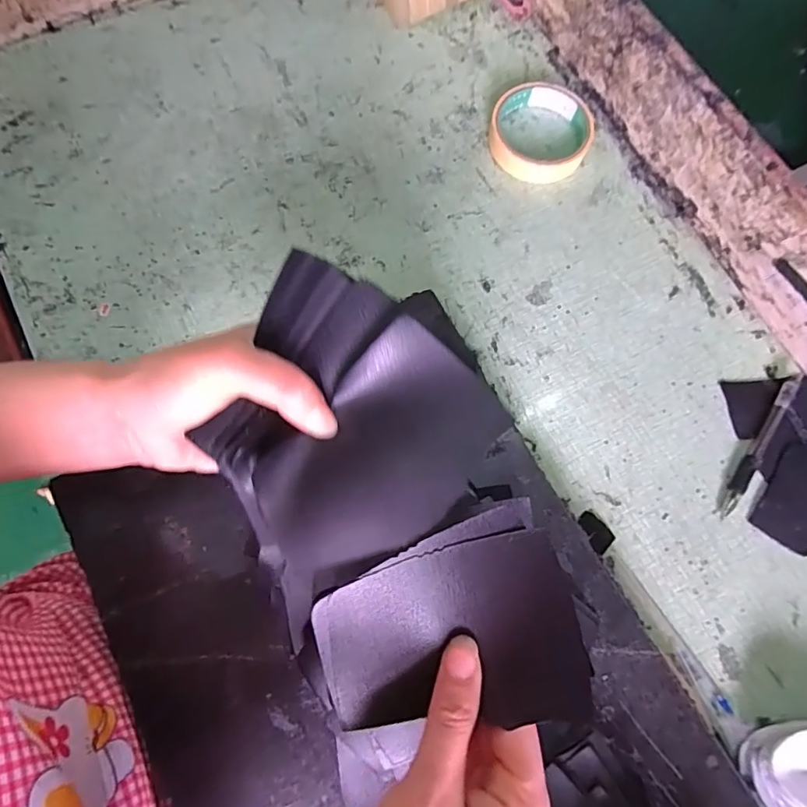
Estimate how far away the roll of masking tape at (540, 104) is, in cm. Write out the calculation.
Edge pixels: (488, 132), (594, 132)
True span ~ 9.2 cm
Span in the image = 594 - 488 = 106 px
Focal length ~ 510 px
Distance from the camera = focal length * true span / span in the image = 510 * 9.2 / 106 = 44.3 cm
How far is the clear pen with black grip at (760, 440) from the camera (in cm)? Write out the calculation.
Edge pixels: (805, 376), (722, 518)
True span ~ 12.2 cm
Span in the image = sqrt((805 - 722)**2 + (518 - 376)**2) = 164 px
Distance from the camera = focal length * true span / span in the image = 510 * 12.2 / 164 = 37.9 cm
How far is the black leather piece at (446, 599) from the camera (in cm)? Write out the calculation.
Edge pixels: (311, 618), (577, 618)
True span ~ 11.2 cm
Span in the image = 577 - 311 = 266 px
Distance from the camera = focal length * true span / span in the image = 510 * 11.2 / 266 = 21.5 cm
